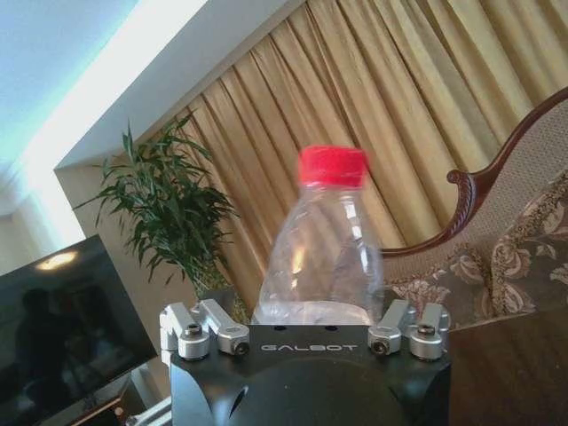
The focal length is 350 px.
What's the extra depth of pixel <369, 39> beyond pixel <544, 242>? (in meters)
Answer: 0.91
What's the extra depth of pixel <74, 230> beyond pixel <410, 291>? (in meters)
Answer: 1.09
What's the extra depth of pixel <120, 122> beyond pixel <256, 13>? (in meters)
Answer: 0.39
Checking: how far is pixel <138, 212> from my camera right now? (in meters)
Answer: 2.26
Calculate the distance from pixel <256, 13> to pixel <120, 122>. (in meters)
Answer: 1.20
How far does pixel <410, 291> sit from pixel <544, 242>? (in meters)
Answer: 0.54
